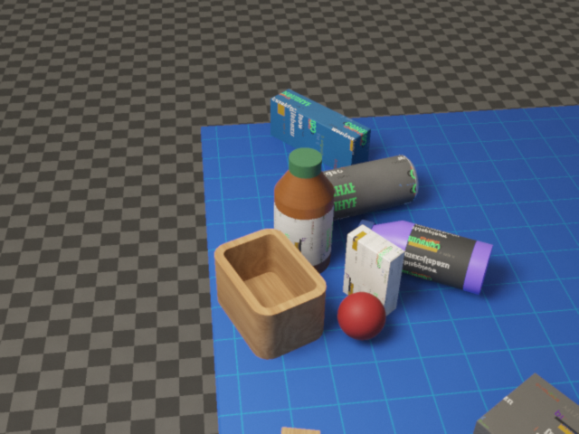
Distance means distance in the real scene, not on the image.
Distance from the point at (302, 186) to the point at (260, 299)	11 centimeters
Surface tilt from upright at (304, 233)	0 degrees
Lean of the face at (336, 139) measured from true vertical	0 degrees
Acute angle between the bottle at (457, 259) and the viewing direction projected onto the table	68 degrees
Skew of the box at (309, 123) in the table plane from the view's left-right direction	43 degrees
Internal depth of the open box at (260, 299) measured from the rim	5 centimeters
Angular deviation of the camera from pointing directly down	50 degrees
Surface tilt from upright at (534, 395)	90 degrees
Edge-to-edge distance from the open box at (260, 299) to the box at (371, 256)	4 centimeters
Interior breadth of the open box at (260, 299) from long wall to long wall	5 centimeters
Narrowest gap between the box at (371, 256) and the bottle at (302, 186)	3 centimeters
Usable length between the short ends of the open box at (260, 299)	8 centimeters
